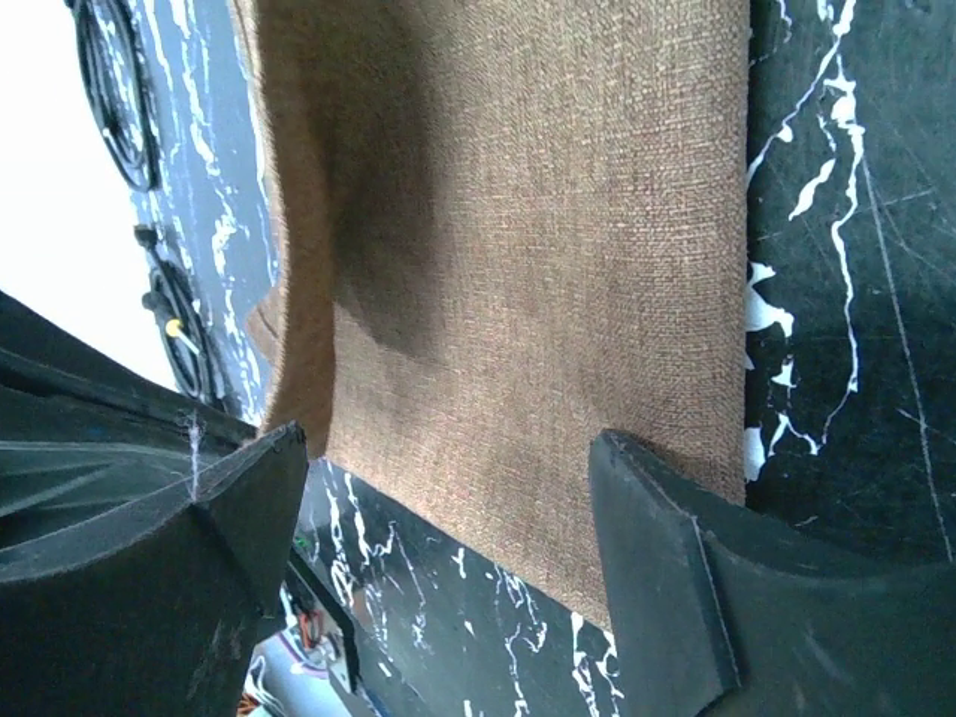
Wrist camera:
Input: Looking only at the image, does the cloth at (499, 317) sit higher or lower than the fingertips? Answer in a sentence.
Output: In the image, the cloth at (499, 317) appears higher than the fingertips.
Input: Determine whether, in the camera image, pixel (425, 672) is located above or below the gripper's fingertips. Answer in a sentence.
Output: In the camera image, pixel (425, 672) is below the gripper's fingertips.
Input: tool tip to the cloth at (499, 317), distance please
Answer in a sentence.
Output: The straight-line distance between the gripper tips and the cloth is 52mm.
